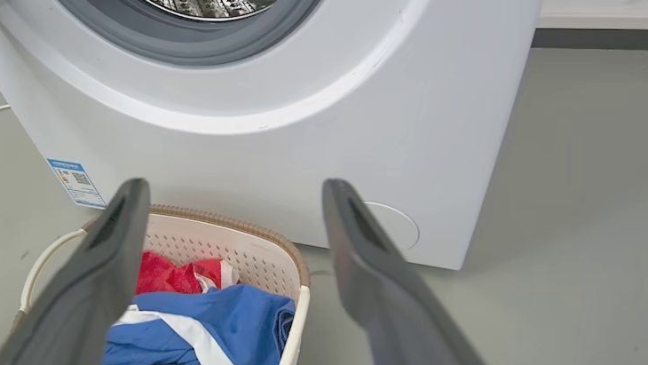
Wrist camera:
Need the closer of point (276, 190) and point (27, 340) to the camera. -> point (27, 340)
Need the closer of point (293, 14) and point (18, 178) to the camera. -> point (293, 14)
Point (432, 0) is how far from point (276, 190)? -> 11.3 inches
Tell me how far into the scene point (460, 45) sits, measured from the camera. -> 14.8 inches
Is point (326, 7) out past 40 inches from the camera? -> no
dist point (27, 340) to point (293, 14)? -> 14.9 inches
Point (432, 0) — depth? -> 13.8 inches
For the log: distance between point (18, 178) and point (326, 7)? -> 30.4 inches
